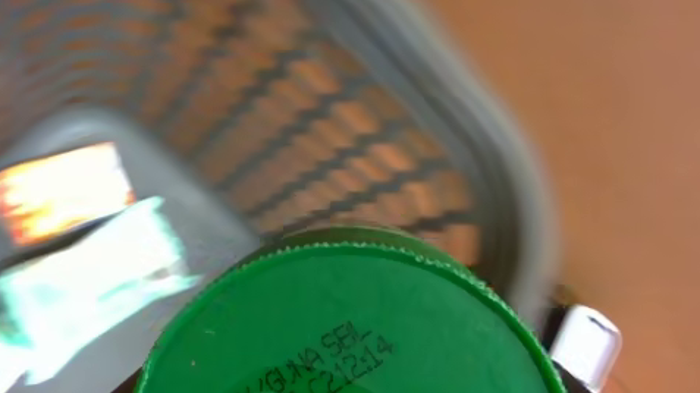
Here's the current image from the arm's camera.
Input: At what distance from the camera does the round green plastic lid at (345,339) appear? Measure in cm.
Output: 6.4 centimeters.
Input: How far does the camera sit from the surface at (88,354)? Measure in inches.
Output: 13.1 inches.
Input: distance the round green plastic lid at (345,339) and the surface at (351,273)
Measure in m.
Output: 0.009 meters.
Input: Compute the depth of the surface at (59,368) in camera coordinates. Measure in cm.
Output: 31.9 centimeters.
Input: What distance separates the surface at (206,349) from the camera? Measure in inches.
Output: 2.5 inches.
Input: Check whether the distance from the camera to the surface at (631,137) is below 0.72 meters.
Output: Yes.
